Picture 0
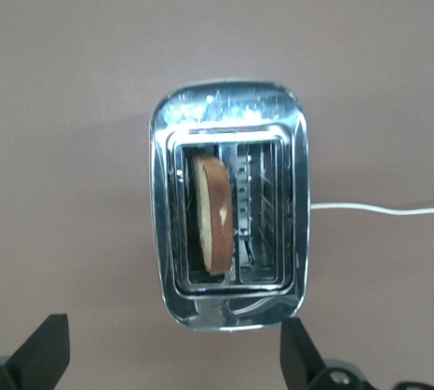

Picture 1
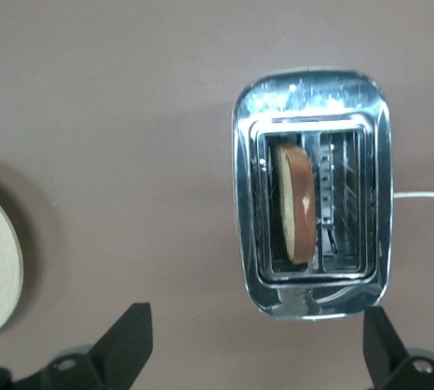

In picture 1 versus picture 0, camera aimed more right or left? left
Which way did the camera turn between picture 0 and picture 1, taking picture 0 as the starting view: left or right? left
